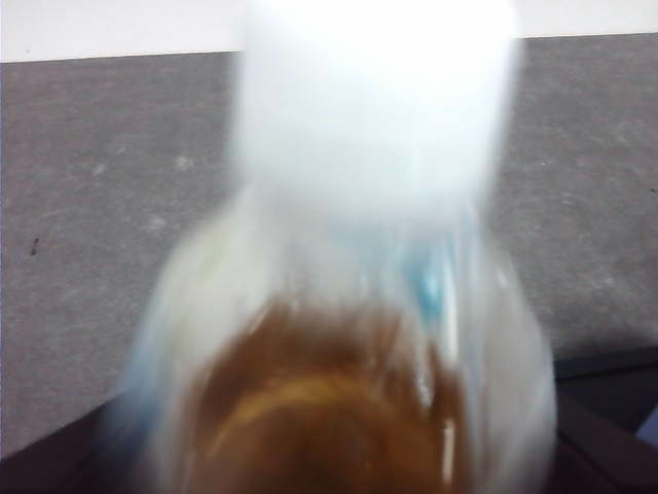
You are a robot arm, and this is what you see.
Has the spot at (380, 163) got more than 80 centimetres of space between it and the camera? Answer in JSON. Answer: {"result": false}
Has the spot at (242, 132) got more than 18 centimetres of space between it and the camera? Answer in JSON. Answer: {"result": true}
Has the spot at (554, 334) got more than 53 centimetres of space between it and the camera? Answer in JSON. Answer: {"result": false}
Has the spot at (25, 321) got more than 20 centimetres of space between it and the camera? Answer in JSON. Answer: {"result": true}
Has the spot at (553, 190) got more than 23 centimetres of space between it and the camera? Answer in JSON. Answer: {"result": true}
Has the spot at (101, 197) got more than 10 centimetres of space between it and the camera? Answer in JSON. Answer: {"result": true}
